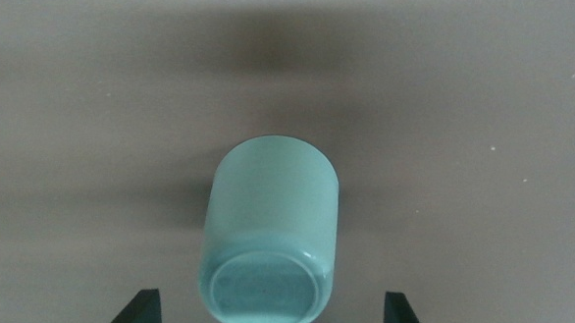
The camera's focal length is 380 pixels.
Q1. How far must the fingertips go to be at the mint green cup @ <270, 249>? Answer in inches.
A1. 1.4 inches.

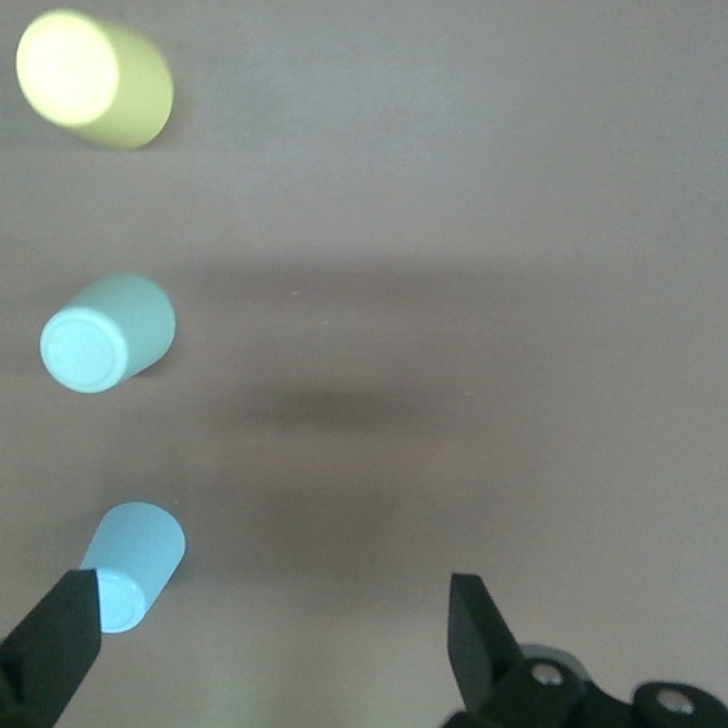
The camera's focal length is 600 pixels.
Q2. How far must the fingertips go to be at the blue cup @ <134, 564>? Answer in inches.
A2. 12.3 inches.

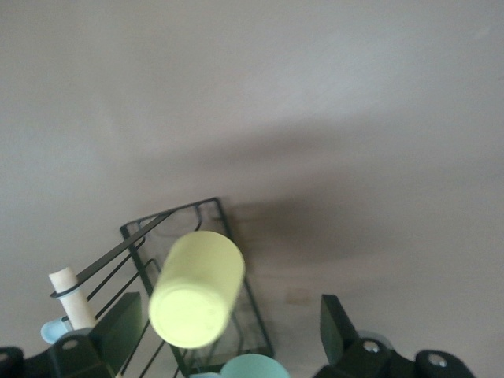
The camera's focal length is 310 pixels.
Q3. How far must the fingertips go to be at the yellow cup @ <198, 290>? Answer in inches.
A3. 1.9 inches.

